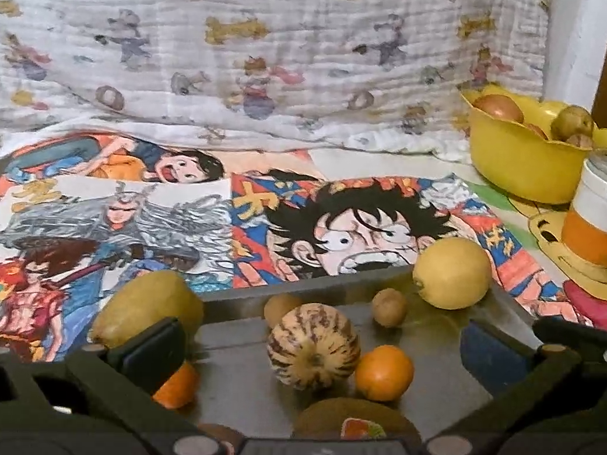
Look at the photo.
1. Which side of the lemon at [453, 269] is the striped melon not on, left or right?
Right
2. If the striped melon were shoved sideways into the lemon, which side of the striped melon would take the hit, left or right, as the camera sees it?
Right
